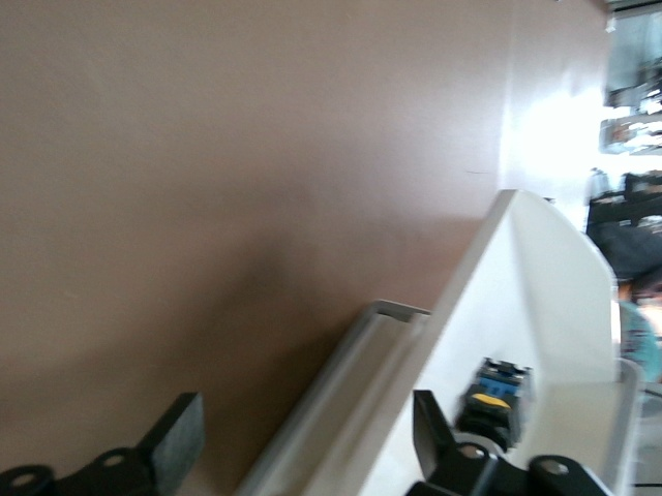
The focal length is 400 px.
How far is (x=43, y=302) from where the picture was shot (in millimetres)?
255

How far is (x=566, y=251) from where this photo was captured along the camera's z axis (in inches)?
13.18

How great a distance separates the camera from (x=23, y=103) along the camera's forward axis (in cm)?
23.2

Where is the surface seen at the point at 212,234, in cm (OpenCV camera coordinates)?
(-10.2, -1.6, 33.5)

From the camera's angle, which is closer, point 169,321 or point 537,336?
point 169,321

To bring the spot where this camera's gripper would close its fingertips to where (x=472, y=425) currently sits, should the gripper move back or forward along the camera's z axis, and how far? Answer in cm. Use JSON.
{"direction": "forward", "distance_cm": 11.9}

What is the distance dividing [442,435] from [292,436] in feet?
1.12

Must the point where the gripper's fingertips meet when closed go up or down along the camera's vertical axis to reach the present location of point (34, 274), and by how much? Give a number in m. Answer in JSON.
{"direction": "up", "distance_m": 0.049}

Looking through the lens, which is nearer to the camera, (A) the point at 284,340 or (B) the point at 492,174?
(A) the point at 284,340

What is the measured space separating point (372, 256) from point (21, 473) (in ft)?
1.40

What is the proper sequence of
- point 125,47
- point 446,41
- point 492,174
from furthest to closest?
point 492,174, point 446,41, point 125,47

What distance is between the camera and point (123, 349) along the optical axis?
0.30 m

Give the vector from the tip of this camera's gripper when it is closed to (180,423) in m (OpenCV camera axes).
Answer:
(-0.040, -0.006, -0.034)

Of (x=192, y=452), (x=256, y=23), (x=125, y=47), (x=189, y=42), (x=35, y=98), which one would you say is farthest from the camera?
(x=256, y=23)

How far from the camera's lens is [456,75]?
584mm

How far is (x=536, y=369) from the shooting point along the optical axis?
0.37 meters

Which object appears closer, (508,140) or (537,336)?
(537,336)

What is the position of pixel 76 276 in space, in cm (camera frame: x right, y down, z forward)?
(-17.3, 1.6, 26.6)

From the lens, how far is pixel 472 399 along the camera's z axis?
291 millimetres

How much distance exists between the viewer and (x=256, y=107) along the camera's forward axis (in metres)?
0.35

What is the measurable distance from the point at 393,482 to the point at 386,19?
455 mm

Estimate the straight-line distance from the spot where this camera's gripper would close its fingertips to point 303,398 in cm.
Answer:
30.0

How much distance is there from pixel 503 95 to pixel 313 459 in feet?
2.17

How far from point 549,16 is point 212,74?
2.652 ft

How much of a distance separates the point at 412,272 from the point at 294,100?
11.89 inches

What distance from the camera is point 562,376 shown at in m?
0.37

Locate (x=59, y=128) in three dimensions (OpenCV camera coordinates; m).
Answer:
(-0.171, -0.077, 0.247)
